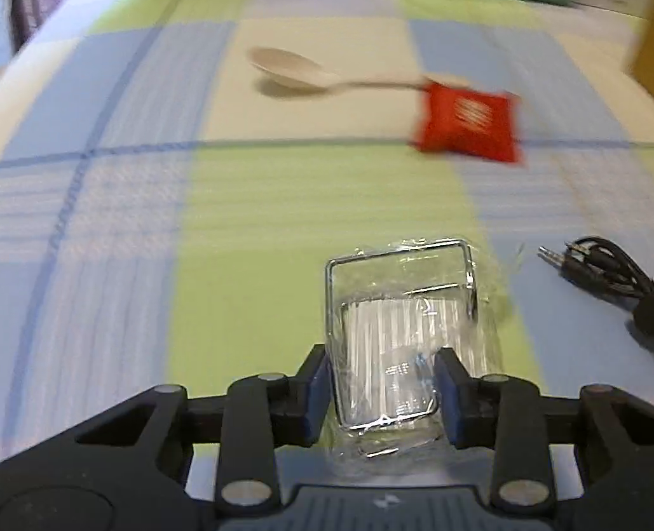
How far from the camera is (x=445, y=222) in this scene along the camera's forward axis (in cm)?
22.9

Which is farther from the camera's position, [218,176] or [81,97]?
[81,97]

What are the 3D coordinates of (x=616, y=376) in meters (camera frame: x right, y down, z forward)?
(0.123, 0.050, 0.174)

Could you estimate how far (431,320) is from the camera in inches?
6.33

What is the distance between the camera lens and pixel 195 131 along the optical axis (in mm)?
268

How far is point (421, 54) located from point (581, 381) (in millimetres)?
266

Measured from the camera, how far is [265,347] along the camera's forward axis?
186 mm

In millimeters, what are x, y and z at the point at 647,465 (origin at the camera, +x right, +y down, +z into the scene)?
(48, 32, 56)

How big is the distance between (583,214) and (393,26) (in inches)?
9.10

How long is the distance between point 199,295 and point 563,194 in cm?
20.1

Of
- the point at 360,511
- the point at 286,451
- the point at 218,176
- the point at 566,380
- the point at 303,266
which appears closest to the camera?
the point at 360,511

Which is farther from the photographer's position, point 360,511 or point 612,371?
point 612,371

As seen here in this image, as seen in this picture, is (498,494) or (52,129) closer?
(498,494)

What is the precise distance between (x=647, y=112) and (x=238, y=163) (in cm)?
31.9

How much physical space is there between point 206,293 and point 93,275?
0.058 m

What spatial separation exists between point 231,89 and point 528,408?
0.902ft

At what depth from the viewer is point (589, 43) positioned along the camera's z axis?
0.375m

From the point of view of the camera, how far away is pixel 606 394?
86 mm

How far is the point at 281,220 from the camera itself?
22.7 cm

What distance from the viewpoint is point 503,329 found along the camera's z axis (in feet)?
0.625

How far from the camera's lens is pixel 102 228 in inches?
8.74

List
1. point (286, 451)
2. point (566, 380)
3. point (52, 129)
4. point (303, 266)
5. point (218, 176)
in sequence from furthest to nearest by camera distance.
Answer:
point (52, 129), point (218, 176), point (303, 266), point (566, 380), point (286, 451)

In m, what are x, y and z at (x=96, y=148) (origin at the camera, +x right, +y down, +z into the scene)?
(-0.143, -0.069, 0.260)
